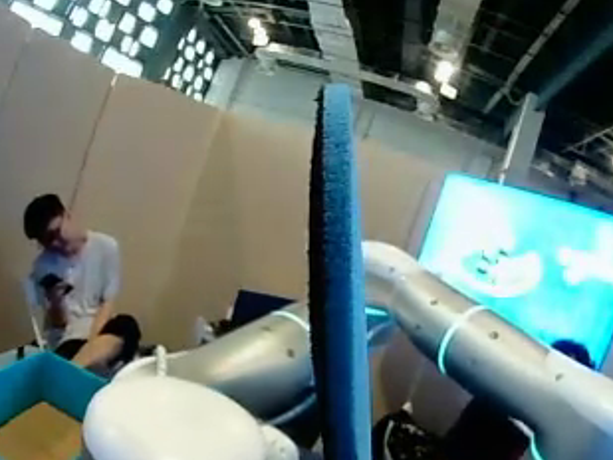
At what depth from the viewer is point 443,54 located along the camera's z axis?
18.610 ft

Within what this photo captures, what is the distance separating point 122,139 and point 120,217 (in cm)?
49.0

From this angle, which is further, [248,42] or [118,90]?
[248,42]

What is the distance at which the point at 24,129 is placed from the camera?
1808 millimetres

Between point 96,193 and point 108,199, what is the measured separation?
96 millimetres

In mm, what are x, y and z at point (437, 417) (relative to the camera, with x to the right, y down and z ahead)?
(658, 944, 1901)

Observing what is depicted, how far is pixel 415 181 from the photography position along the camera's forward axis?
2332 mm

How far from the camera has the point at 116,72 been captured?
2.260 m

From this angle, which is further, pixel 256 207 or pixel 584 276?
pixel 256 207

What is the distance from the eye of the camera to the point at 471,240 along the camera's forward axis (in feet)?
6.261

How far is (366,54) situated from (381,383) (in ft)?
20.726

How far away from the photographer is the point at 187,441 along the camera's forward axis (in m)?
0.167

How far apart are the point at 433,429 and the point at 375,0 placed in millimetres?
5804

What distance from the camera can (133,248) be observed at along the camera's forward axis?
2642 millimetres

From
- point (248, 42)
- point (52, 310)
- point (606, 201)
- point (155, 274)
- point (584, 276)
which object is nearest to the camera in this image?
point (584, 276)

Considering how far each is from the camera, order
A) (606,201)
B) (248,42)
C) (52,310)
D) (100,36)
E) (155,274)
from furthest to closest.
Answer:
1. (248,42)
2. (606,201)
3. (100,36)
4. (155,274)
5. (52,310)

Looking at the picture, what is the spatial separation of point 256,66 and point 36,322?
7365mm

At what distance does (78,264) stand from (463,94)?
277.68 inches

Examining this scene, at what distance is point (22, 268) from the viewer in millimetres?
2007

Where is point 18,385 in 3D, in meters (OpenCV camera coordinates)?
(-0.654, 0.300, 0.724)

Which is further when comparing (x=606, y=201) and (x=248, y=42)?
(x=248, y=42)

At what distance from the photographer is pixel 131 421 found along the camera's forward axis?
0.170m

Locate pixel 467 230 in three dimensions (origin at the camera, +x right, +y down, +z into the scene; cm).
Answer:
(77.3, -1.1, 193.3)
